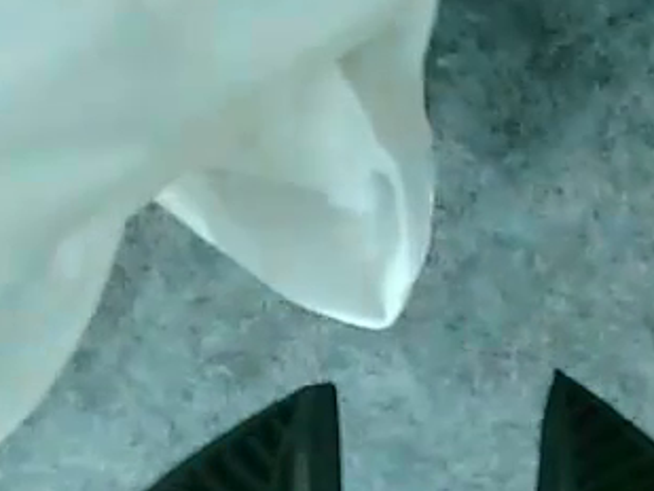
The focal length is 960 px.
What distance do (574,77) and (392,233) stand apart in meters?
0.038

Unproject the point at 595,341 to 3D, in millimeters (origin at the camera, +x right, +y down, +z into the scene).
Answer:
(48, 17, 171)

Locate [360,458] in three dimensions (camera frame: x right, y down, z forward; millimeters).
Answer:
(6, 39, 175)

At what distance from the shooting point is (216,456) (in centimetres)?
11.8

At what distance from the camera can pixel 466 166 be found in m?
0.154

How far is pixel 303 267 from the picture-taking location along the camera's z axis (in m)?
0.145

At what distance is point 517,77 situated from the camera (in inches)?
5.80

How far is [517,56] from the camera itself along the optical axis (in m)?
0.146

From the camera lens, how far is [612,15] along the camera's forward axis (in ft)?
0.473

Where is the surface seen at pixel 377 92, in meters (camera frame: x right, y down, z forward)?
(0.007, -0.021, 0.134)

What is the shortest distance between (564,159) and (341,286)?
0.042 metres

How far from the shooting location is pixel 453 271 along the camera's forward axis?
0.162 m

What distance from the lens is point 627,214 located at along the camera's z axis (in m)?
0.158

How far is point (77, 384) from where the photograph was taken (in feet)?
0.516
